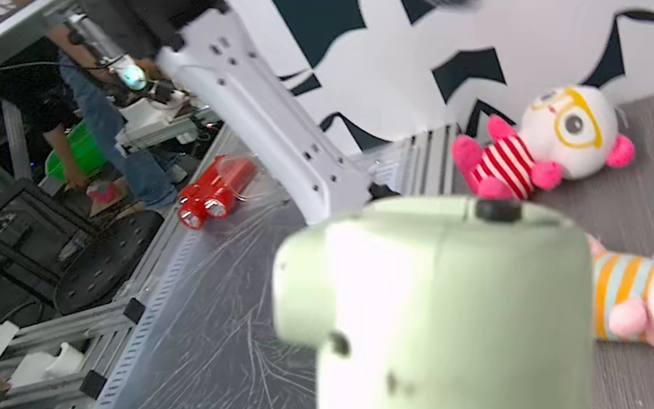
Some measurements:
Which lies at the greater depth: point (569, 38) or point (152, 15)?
point (569, 38)
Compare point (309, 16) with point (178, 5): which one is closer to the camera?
point (178, 5)
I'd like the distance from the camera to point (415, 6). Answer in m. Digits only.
0.707
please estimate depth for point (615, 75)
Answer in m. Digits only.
0.667
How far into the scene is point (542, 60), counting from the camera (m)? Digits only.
0.690
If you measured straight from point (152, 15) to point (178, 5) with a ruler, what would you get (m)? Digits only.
0.021
